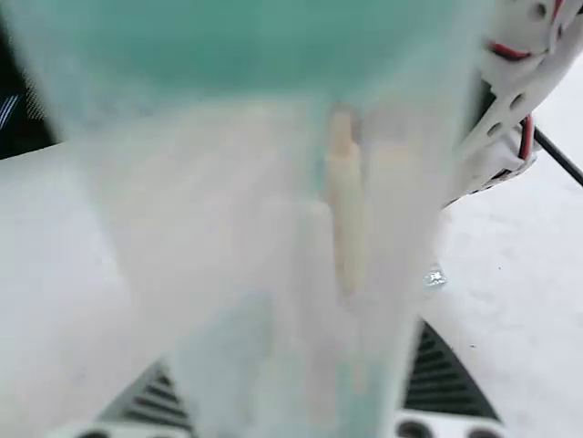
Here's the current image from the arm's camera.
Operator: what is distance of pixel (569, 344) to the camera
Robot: Pixel (569, 344) appears at a camera distance of 0.206 m.
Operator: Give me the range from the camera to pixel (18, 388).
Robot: Seen from the camera, pixel (18, 388) lies at a depth of 0.241 m.
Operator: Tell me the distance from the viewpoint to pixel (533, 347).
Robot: Measured from the camera, pixel (533, 347) is 0.207 m away.
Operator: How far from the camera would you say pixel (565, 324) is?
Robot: Pixel (565, 324) has a depth from the camera of 0.213 m.
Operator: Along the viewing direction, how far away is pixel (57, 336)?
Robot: From the look of it, pixel (57, 336) is 0.263 m from the camera.
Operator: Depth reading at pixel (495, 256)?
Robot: Pixel (495, 256) sits 0.249 m from the camera.
